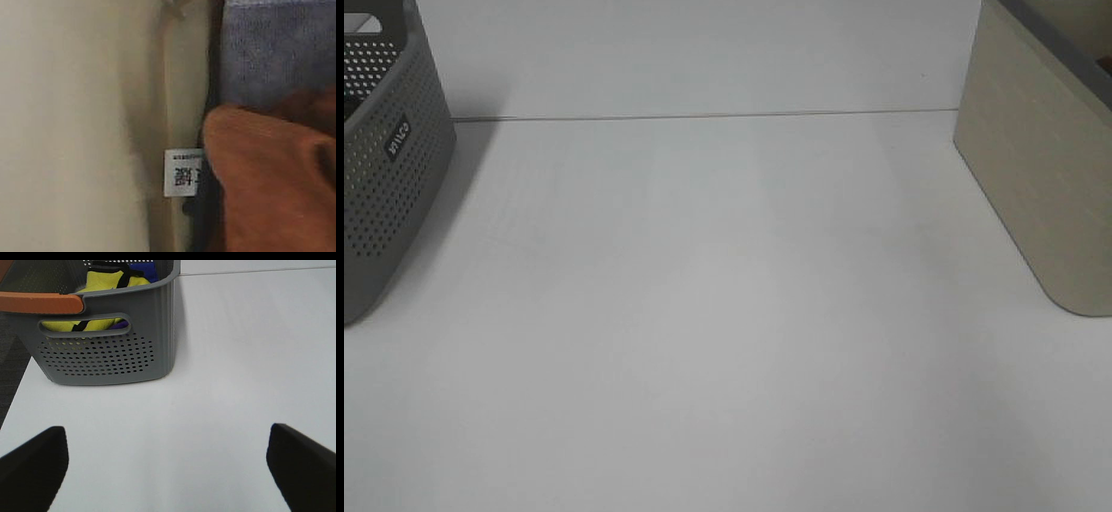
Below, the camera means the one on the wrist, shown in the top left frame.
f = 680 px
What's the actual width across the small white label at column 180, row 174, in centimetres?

2.0

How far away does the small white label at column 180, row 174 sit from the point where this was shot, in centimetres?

36.4

